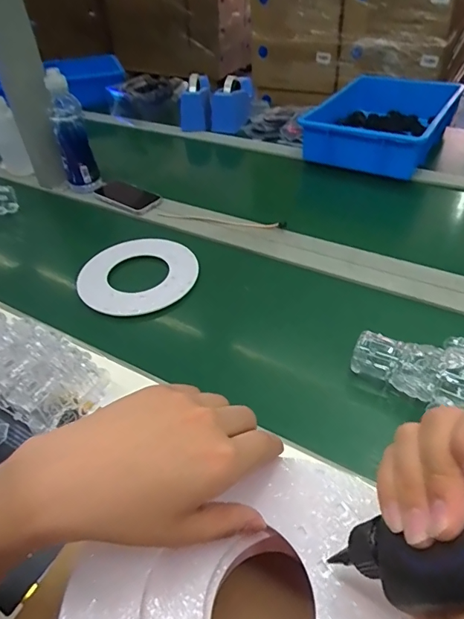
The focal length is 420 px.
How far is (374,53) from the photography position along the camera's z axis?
5.730 ft

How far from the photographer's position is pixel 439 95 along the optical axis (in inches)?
42.82

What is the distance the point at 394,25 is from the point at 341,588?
2.006m

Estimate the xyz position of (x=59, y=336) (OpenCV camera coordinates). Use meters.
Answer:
(-0.206, 0.032, 0.504)

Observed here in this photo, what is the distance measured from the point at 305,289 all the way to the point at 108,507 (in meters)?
0.554

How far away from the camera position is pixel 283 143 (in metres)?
1.083

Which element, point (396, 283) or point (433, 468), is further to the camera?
point (396, 283)

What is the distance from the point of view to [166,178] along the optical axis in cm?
143.4

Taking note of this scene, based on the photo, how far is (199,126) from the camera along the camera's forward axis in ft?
3.741

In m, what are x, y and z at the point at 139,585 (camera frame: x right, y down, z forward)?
(-0.057, 0.170, 0.260)

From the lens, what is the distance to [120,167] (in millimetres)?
1323

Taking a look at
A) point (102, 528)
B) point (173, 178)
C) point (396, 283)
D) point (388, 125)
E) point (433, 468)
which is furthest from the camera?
point (173, 178)

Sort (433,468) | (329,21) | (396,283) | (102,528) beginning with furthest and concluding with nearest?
(329,21) > (396,283) > (102,528) > (433,468)

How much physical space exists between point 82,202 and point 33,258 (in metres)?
0.279

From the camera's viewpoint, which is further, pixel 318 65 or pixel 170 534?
pixel 318 65

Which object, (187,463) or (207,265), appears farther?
(207,265)

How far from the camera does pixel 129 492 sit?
0.220 meters

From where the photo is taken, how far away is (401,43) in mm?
1695

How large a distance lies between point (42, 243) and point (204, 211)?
1.447 feet

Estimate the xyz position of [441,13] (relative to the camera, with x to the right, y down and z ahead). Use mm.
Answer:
(782, -1107, 1578)

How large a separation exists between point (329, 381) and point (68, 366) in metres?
0.487

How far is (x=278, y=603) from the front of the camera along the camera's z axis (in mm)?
353

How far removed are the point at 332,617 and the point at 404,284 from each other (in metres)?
0.518
